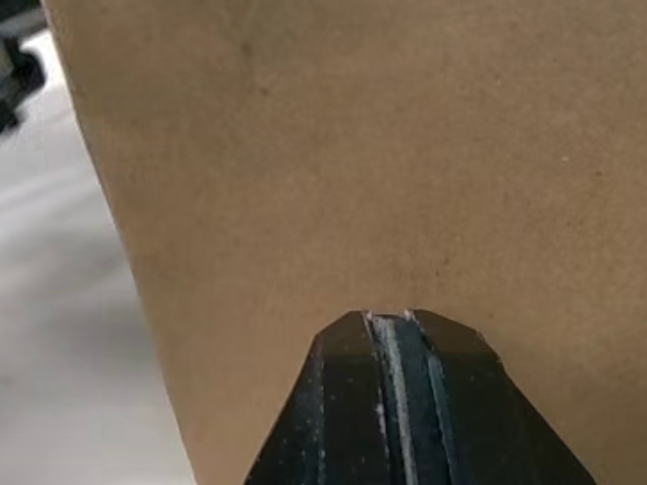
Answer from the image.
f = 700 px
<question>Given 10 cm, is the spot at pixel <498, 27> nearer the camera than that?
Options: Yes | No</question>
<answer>Yes</answer>
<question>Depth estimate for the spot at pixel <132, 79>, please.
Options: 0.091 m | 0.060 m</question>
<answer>0.091 m</answer>
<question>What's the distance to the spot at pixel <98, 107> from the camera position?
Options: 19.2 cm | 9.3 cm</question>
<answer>9.3 cm</answer>
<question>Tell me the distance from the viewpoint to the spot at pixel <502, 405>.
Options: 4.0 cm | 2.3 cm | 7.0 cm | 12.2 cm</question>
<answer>7.0 cm</answer>
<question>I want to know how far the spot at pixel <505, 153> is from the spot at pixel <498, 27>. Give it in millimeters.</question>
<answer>15 mm.</answer>
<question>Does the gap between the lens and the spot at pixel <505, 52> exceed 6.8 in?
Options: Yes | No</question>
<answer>No</answer>
